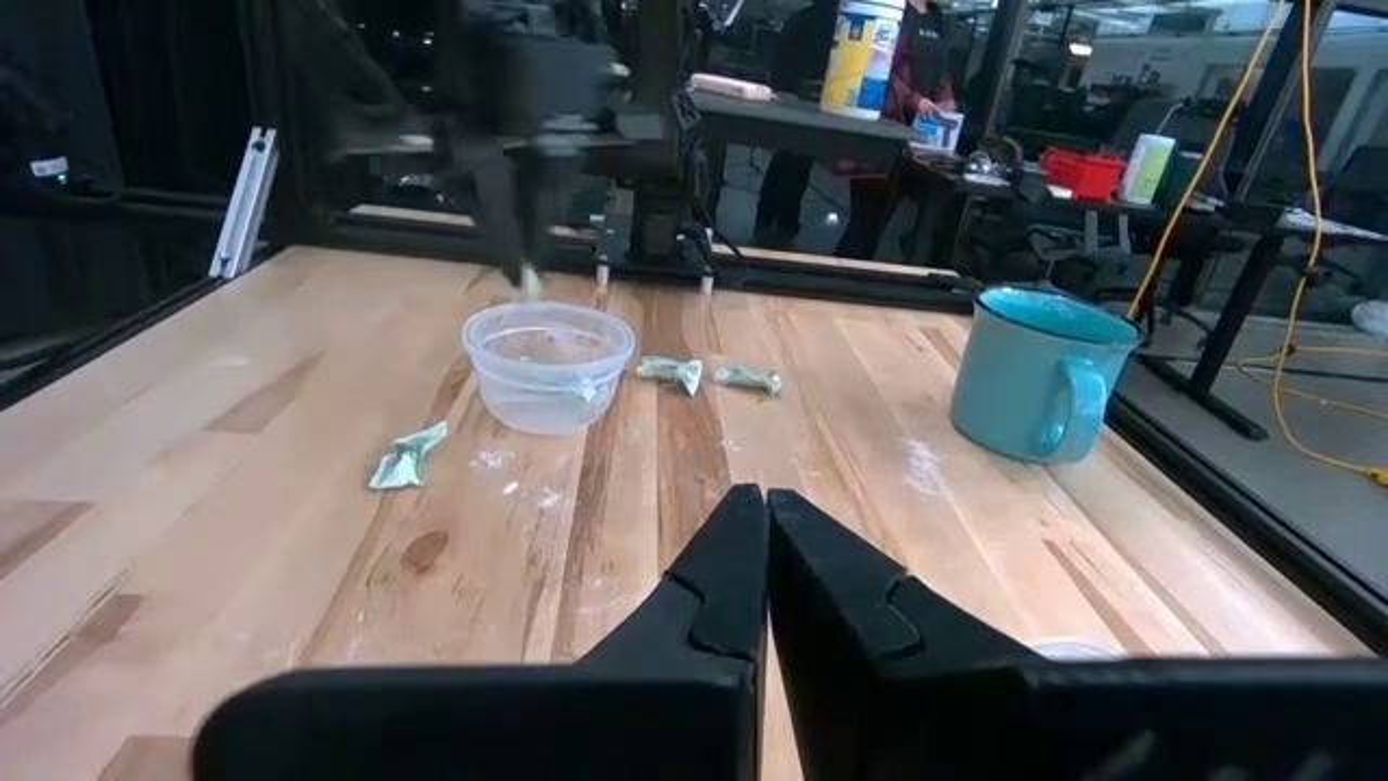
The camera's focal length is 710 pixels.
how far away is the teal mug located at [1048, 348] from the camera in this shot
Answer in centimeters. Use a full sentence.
Seen from the camera, the teal mug located at [1048, 348] lies at a depth of 44.6 cm.
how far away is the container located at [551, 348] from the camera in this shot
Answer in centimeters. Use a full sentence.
Seen from the camera, the container located at [551, 348] lies at a depth of 50.4 cm.
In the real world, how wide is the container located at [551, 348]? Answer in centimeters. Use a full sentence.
The physical width of the container located at [551, 348] comes out to 9.0 cm.
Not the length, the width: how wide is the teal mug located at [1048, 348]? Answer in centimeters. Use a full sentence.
Side to side, the width of the teal mug located at [1048, 348] is about 9.6 cm.
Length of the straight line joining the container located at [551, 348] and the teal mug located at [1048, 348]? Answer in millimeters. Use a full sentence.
Going straight from the container located at [551, 348] to the teal mug located at [1048, 348] covers 332 mm.
